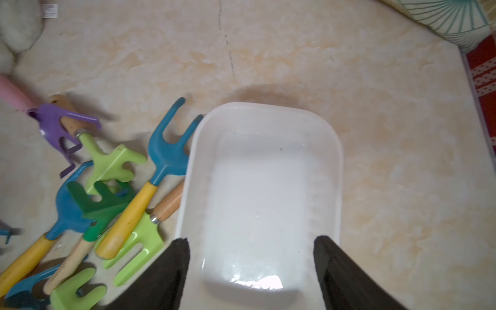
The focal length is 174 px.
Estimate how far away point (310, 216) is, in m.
0.230
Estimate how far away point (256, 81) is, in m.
0.274
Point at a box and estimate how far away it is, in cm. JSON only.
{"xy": [262, 187], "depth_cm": 24.3}
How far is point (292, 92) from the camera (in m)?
0.268
